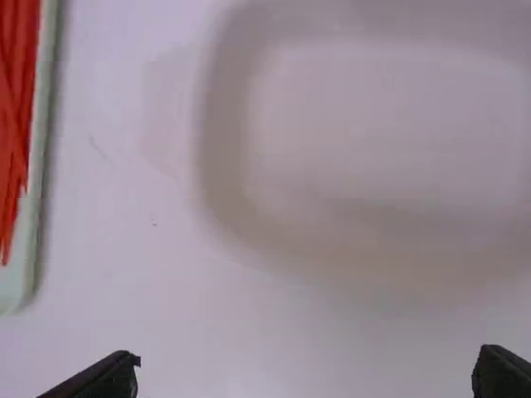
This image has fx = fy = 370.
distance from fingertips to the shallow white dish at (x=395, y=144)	14.7 centimeters.
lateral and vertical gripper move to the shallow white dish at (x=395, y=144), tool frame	Right 4.9 centimeters, up 2.7 centimeters.
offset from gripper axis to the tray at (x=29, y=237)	Left 18.6 centimeters, down 3.8 centimeters.
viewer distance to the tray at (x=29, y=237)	24.7 centimeters.
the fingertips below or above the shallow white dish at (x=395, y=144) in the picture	Below.
